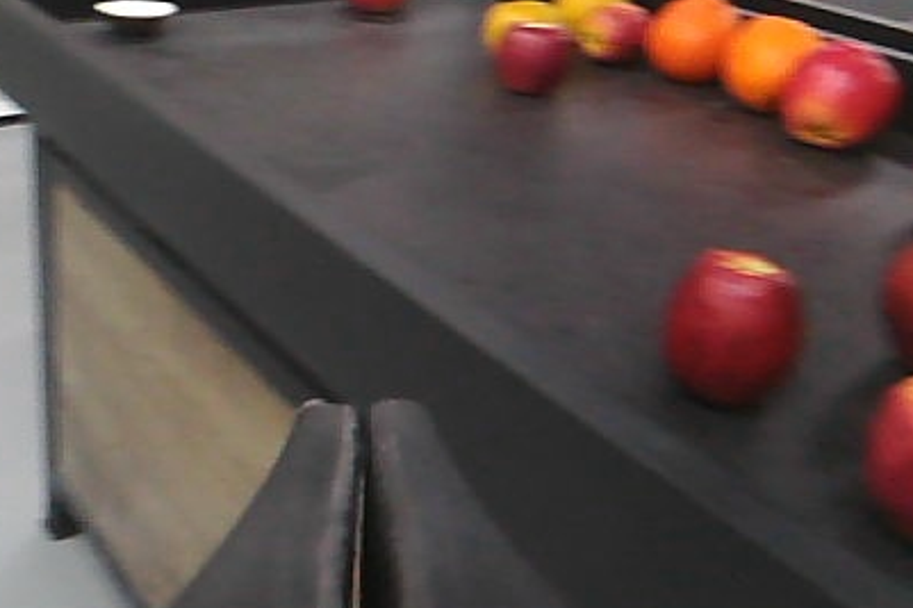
> Check whether the maroon apple at x=845, y=92 measures more than 4 cm from side to side. Write 1 for yes and 0 for no.
1
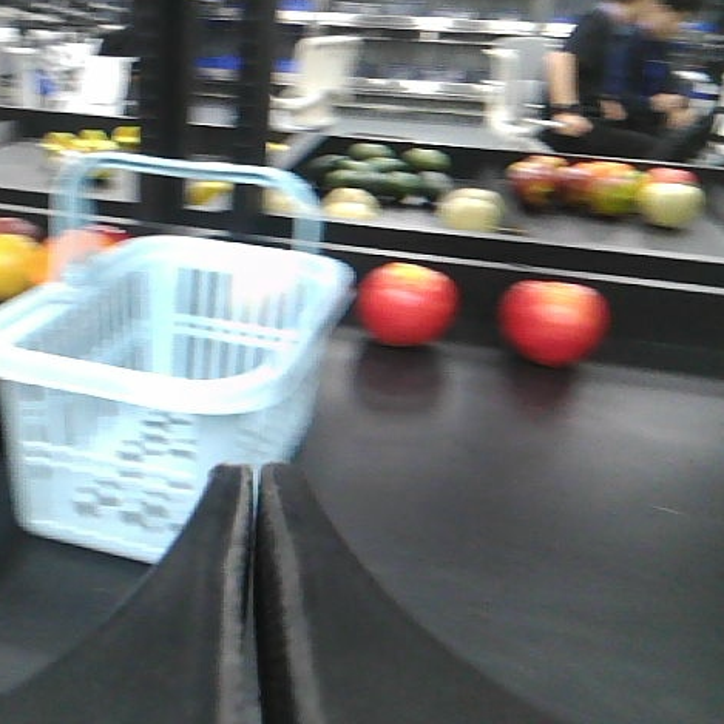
> Check whether the dark red apple at x=554, y=321 measures more than 20 cm from side to side. Write 1 for yes and 0 for no.
0
